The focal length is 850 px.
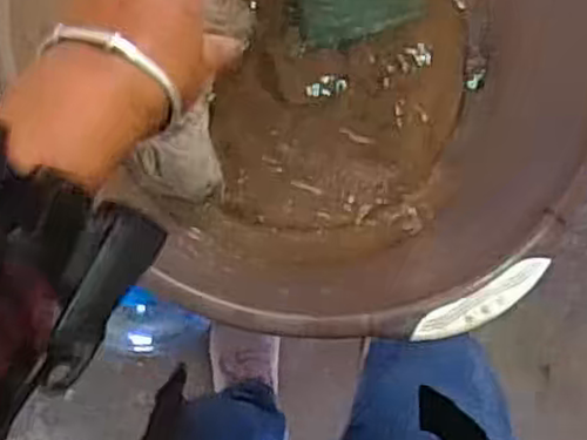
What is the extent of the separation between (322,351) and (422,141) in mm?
756

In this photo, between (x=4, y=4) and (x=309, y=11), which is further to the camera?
(x=309, y=11)

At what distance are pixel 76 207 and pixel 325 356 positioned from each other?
979 mm

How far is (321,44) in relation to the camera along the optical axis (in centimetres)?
57.8

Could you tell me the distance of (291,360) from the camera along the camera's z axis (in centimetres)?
129.8

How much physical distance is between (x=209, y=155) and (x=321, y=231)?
0.091m

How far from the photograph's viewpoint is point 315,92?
579 millimetres

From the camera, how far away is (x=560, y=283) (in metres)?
1.242

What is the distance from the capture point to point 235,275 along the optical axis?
1.826 feet

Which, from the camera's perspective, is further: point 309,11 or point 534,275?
point 309,11

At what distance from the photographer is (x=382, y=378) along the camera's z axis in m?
0.743

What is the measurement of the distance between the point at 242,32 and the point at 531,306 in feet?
2.743

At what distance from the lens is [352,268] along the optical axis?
0.564 m

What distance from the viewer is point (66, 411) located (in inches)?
47.38

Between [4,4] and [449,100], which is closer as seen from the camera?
[4,4]

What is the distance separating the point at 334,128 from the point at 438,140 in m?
0.071

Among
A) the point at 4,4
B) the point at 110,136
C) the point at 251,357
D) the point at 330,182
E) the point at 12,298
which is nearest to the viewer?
the point at 12,298

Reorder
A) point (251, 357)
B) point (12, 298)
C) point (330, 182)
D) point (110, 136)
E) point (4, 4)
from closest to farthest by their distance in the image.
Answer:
point (12, 298) → point (110, 136) → point (4, 4) → point (330, 182) → point (251, 357)

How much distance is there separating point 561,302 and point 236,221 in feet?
2.685

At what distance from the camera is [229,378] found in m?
1.166

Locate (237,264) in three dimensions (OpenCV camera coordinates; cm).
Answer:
(-3.7, 3.0, 55.7)

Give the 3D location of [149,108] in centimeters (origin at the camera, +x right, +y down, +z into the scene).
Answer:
(-6.2, -4.8, 36.8)

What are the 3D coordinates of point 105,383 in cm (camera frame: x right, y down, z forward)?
(-27.4, 23.7, 121.6)
